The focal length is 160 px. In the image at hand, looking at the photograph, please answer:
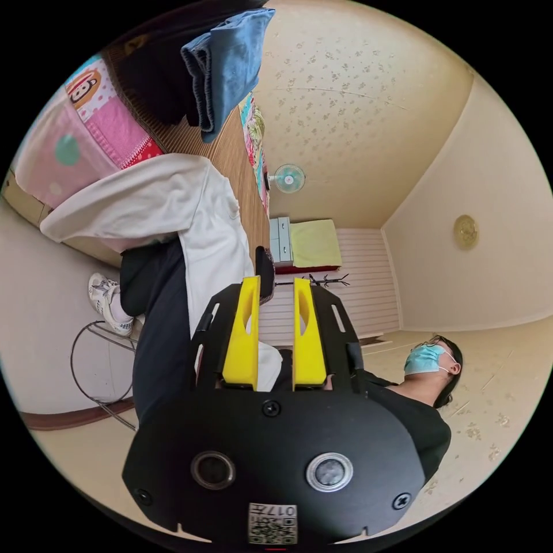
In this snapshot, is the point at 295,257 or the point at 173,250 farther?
the point at 295,257

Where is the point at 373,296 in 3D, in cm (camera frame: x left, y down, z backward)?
(-218.9, 33.3, -342.8)

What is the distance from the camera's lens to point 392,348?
186.4 centimetres

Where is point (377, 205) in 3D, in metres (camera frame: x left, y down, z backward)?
(-2.081, -1.640, -2.893)

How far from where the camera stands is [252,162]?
4.127ft

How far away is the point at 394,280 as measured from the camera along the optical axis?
3.414 m

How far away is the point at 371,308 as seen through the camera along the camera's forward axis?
338.2cm

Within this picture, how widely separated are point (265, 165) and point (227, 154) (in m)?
1.746

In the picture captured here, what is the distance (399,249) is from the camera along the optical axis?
3.113 m

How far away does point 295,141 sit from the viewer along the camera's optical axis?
67.02 inches

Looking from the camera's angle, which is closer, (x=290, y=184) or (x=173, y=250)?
(x=173, y=250)

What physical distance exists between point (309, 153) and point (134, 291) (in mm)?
2573

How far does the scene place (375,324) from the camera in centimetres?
329.9

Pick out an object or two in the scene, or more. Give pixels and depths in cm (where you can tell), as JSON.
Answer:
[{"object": "woven mat", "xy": [224, 155], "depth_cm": 61.2}, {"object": "fan", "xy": [288, 177], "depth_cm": 203.9}, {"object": "bed", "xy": [86, 144]}, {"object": "white long sleeve", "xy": [173, 201]}]

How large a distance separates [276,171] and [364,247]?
2771 millimetres

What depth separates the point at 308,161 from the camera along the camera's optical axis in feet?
6.669

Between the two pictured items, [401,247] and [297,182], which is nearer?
[297,182]

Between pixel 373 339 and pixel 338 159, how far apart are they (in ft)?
10.003
